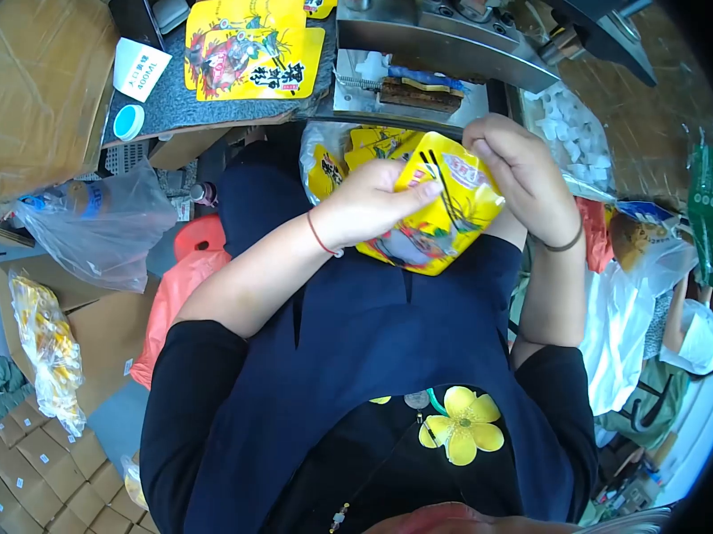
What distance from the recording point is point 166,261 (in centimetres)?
106.7

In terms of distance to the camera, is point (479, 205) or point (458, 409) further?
point (479, 205)

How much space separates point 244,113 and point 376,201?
0.752ft

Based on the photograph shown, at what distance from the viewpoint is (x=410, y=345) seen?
25.6 centimetres

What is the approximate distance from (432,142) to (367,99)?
145 millimetres

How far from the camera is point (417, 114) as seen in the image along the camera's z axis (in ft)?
1.038

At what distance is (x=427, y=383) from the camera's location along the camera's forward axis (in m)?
0.237

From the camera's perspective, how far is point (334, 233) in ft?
0.843

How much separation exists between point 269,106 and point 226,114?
0.062 metres

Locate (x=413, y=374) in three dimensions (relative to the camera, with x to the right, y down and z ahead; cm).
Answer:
(5.5, 10.0, 24.1)

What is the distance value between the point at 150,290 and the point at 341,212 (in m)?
1.184

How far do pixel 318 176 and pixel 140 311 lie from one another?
1.025m

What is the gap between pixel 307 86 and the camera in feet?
0.954

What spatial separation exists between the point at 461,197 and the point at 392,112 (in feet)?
0.506

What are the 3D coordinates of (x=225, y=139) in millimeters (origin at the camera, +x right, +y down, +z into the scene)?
(-461, -466, 839)

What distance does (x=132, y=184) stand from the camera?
20.39 inches

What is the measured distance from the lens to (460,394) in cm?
22.8

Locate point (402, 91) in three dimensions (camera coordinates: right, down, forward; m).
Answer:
(0.061, -0.211, 0.282)

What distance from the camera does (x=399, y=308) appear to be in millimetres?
312
